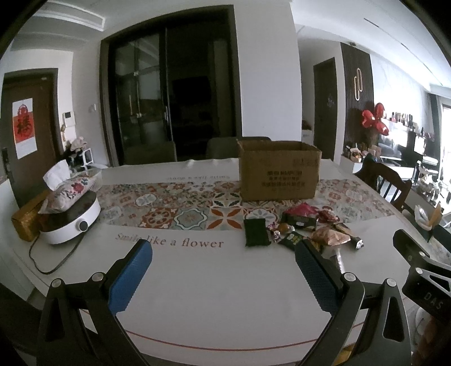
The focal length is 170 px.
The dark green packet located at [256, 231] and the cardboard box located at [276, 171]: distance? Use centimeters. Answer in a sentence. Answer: The 3D distance between the dark green packet located at [256, 231] and the cardboard box located at [276, 171] comes to 18.1 cm.
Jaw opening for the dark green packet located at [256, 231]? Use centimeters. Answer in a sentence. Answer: The true width of the dark green packet located at [256, 231] is 4.9 cm.
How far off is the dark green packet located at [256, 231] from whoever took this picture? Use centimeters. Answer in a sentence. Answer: The dark green packet located at [256, 231] has a depth from the camera of 36.9 cm.
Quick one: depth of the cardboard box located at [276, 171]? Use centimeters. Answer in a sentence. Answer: The range from the camera to the cardboard box located at [276, 171] is 45.2 cm.
